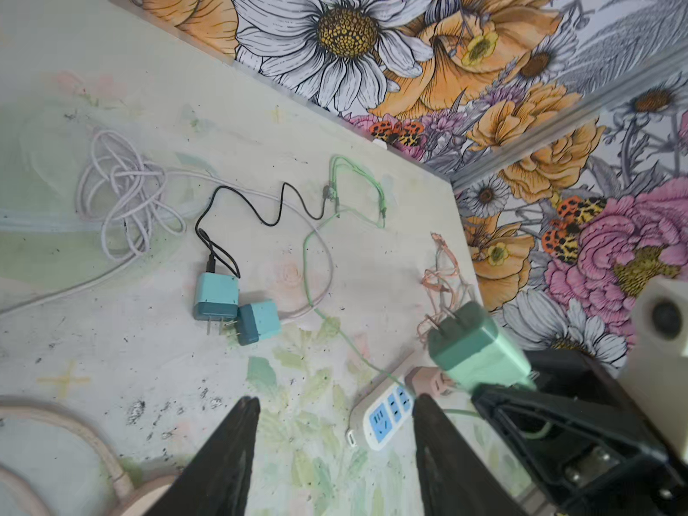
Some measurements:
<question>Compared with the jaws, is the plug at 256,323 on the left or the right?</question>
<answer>left</answer>
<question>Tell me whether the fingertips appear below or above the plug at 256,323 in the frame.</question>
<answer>below</answer>
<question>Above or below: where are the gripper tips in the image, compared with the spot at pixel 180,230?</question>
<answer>below</answer>
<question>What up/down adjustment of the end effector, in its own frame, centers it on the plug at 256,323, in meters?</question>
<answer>down: 0.131 meters</answer>
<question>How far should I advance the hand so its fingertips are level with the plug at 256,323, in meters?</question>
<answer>0.198 meters</answer>
